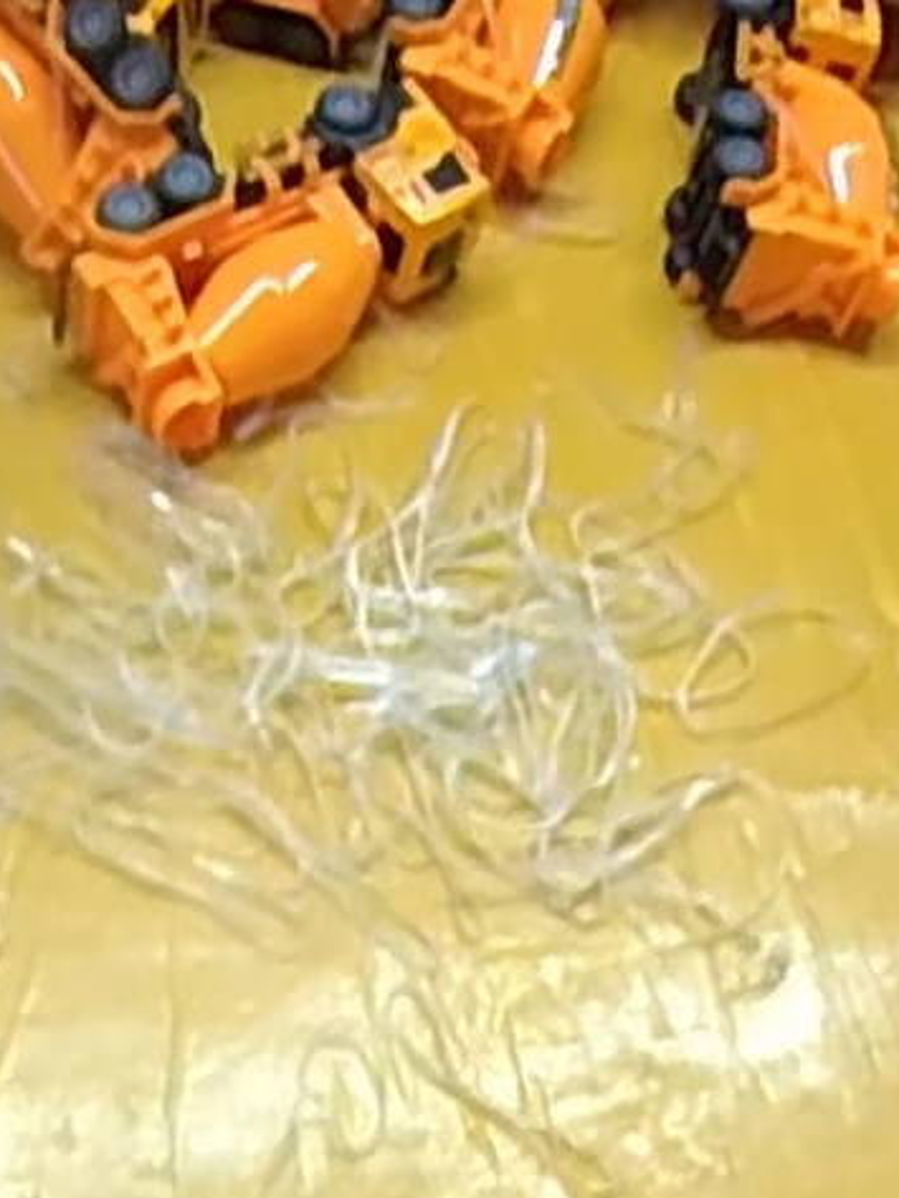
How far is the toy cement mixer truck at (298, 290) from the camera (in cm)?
45.5
